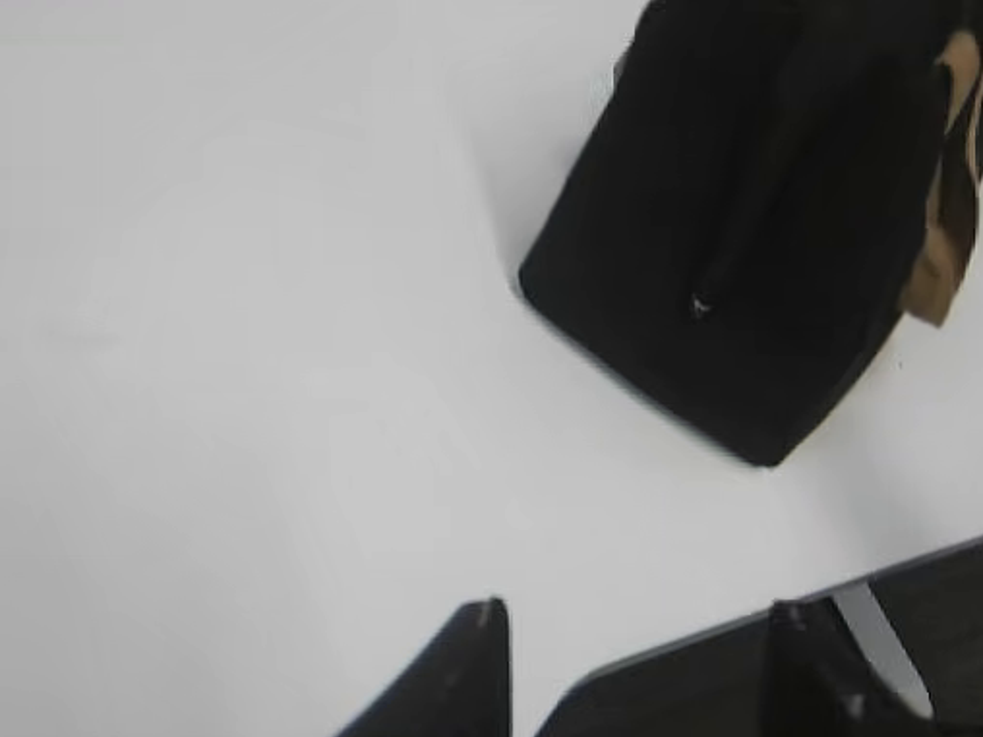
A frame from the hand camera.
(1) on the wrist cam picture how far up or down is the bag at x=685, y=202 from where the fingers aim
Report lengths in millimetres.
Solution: up by 25 millimeters
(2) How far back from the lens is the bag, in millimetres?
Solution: approximately 347 millimeters
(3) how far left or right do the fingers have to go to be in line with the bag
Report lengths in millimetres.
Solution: right by 19 millimeters
